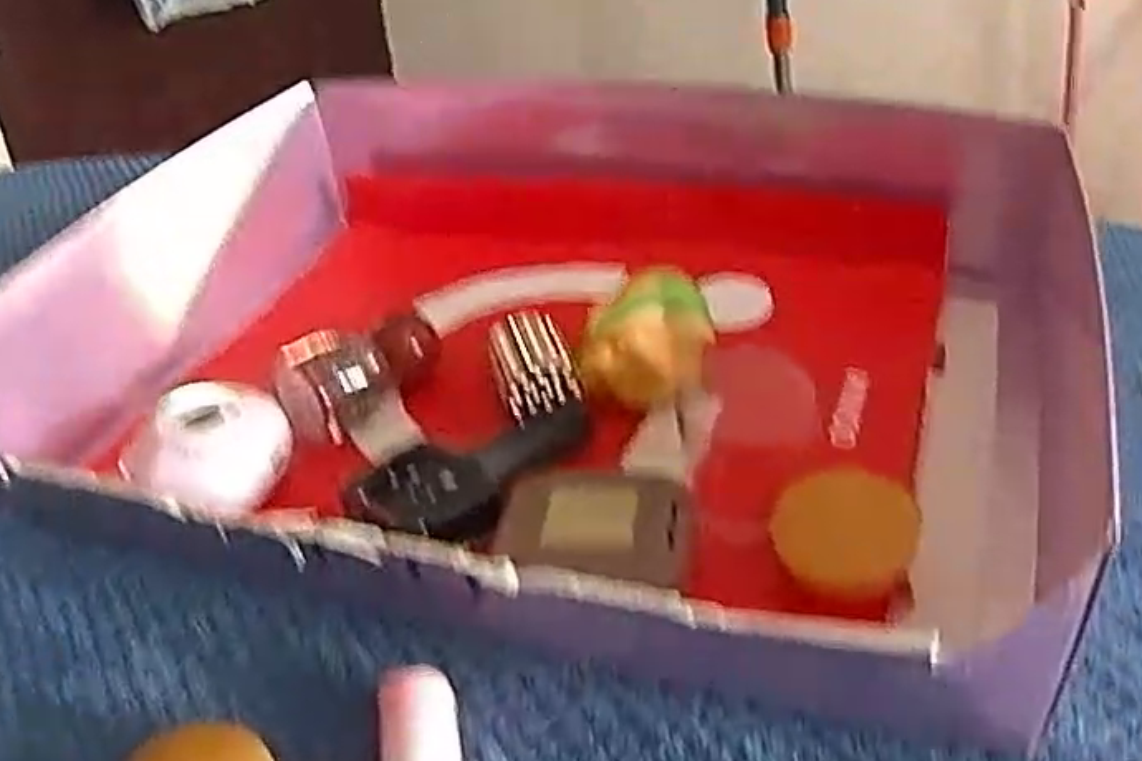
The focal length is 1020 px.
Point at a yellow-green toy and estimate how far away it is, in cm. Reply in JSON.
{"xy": [646, 333], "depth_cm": 29.4}
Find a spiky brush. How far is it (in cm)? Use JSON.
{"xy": [538, 363], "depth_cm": 30.8}
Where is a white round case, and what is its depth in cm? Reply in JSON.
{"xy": [220, 445], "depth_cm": 28.4}
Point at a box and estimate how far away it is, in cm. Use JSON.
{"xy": [667, 664], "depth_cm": 22.0}
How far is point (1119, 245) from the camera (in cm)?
37.3
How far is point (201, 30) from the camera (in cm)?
115.9
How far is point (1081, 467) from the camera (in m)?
0.199
